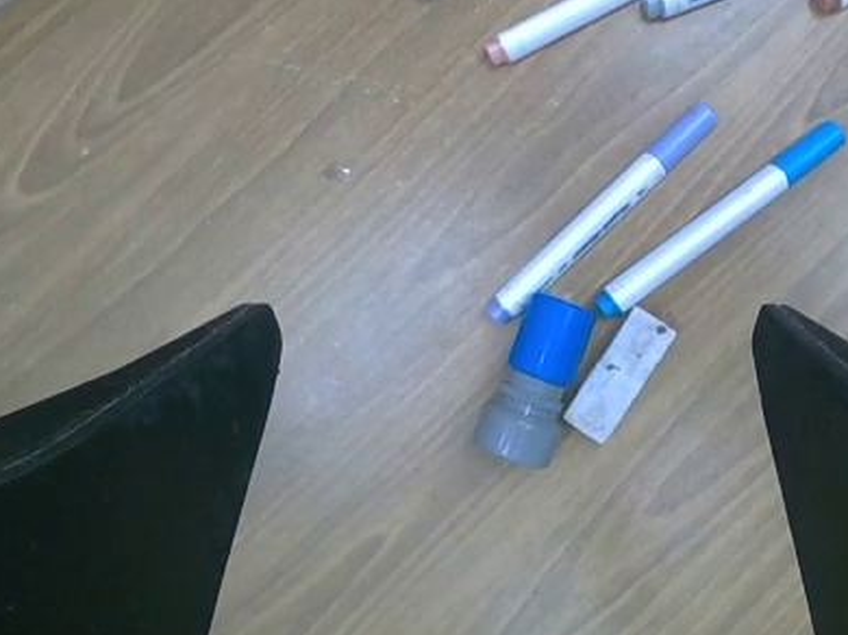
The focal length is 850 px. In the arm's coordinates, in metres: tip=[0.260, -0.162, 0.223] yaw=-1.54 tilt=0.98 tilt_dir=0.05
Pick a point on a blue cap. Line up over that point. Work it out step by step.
Blue cap: pixel (555, 331)
Going straight down, the gripper lands at: (543, 314)
Error right in the image ≈ 0.005 m
Error up in the image ≈ -0.007 m
Image right, in the arm's axes = (cos(yaw), sin(yaw)) = (cos(-1.54), sin(-1.54)) = (0.031, -1.000)
Image up, in the arm's axes = (-sin(yaw), cos(yaw)) = (1.000, 0.031)
Move = error right · image right + error up · image up = 0.005 · (0.031, -1.000) + (-0.007) · (1.000, 0.031) = (-0.007, -0.005) m
New position = tip + move = (0.260, -0.162) + (-0.007, -0.005) = (0.253, -0.167) m
Length of the move = √((-0.007)² + (-0.005)²) = 0.009 m
Lined up already (within 0.02 m)? 0.009 < 0.02, so yes
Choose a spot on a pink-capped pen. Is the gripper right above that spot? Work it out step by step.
Pink-capped pen: pixel (540, 31)
Going straight down, the gripper lands at: (543, 314)
Error right in the image ≈ -0.002 m
Error up in the image ≈ 0.116 m
Image right, in the arm's axes = (cos(yaw), sin(yaw)) = (cos(-1.54), sin(-1.54)) = (0.031, -1.000)
Image up, in the arm's axes = (-sin(yaw), cos(yaw)) = (1.000, 0.031)
Move = error right · image right + error up · image up = -0.002 · (0.031, -1.000) + 0.116 · (1.000, 0.031) = (0.116, 0.006) m
New position = tip + move = (0.260, -0.162) + (0.116, 0.006) = (0.376, -0.156) m
Length of the move = √(0.116² + 0.006²) = 0.116 m
Lined up (within 0.02 m)? 0.116 ≥ 0.02, so no
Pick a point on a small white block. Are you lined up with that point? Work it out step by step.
Small white block: pixel (603, 401)
Going straight down, the gripper lands at: (543, 314)
Error right in the image ≈ 0.023 m
Error up in the image ≈ -0.035 m
Image right, in the arm's axes = (cos(yaw), sin(yaw)) = (cos(-1.54), sin(-1.54)) = (0.031, -1.000)
Image up, in the arm's axes = (-sin(yaw), cos(yaw)) = (1.000, 0.031)
Move = error right · image right + error up · image up = 0.023 · (0.031, -1.000) + (-0.035) · (1.000, 0.031) = (-0.034, -0.024) m
New position = tip + move = (0.260, -0.162) + (-0.034, -0.024) = (0.226, -0.186) m
Length of the move = √((-0.034)² + (-0.024)²) = 0.042 m
Lined up (within 0.02 m)? 0.042 ≥ 0.02, so no
